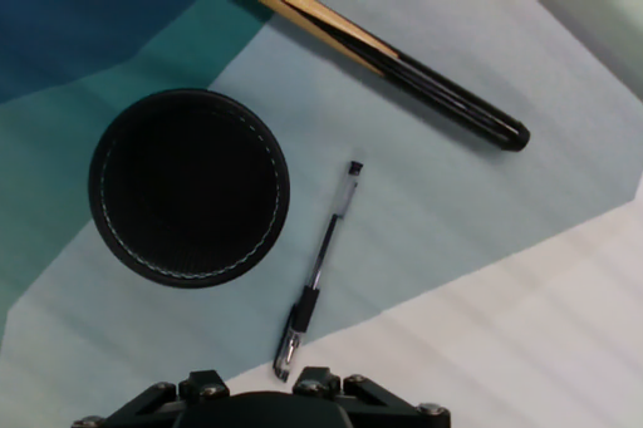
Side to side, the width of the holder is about 91 mm.
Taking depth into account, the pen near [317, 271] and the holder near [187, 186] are 99 mm apart.
